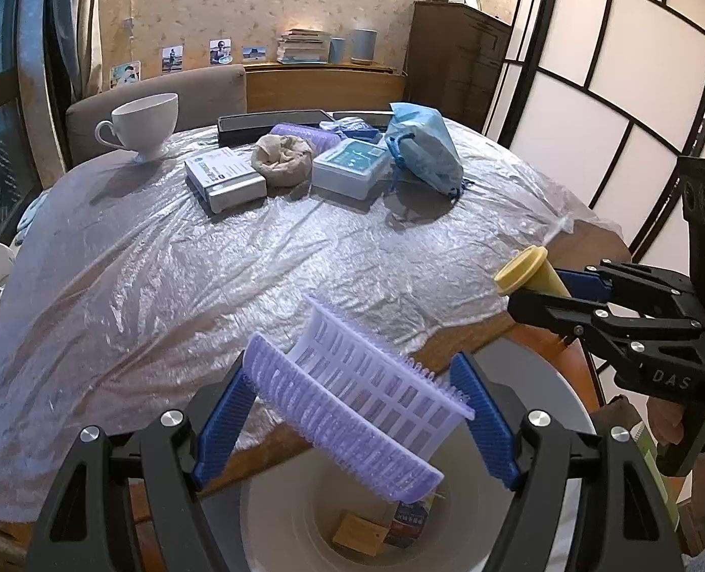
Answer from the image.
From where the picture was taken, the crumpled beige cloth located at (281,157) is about 0.26 m away.
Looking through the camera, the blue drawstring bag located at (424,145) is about 0.26 m away.
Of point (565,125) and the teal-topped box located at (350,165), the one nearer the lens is the teal-topped box located at (350,165).
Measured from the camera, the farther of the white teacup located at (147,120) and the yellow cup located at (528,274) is the white teacup.
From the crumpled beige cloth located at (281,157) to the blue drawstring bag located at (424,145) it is 0.13 m.
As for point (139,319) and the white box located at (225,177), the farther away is the white box located at (225,177).
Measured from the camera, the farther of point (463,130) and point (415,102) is point (415,102).
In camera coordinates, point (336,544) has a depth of 0.27 m.
